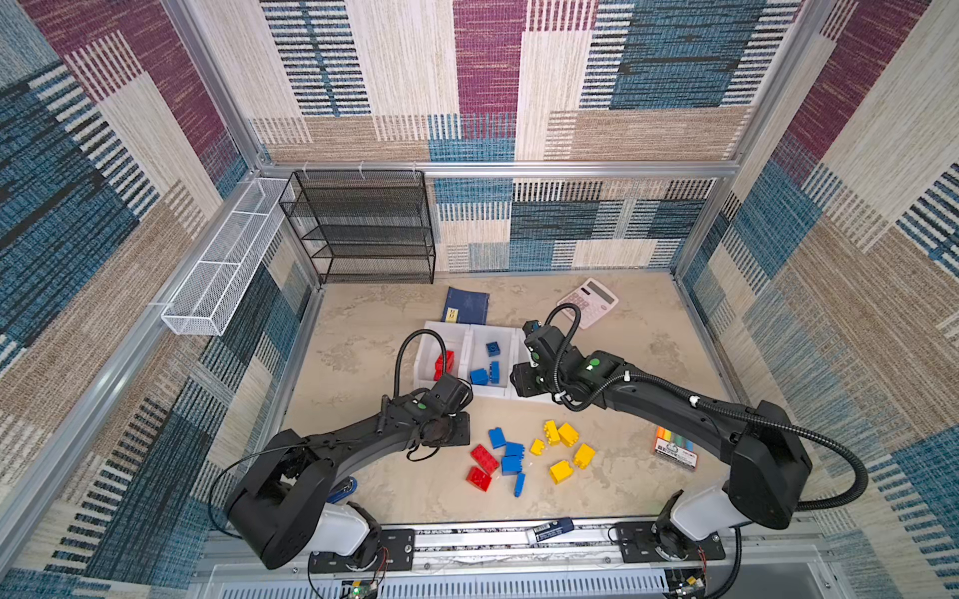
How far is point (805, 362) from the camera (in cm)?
78.6
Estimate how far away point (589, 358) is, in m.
0.619
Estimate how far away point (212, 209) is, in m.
0.805
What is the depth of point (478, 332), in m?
1.003
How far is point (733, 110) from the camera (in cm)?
87.6
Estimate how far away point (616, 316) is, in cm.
111.7
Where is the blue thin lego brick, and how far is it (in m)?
(521, 477), 0.818 m
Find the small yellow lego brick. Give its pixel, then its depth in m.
(537, 447), 0.865 m
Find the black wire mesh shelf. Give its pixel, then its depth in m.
(356, 225), 1.118 m
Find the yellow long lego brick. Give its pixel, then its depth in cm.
(552, 434), 86.8 cm
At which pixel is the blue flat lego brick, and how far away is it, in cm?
(511, 464), 85.1 cm
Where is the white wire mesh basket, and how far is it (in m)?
(261, 211), 0.908 m
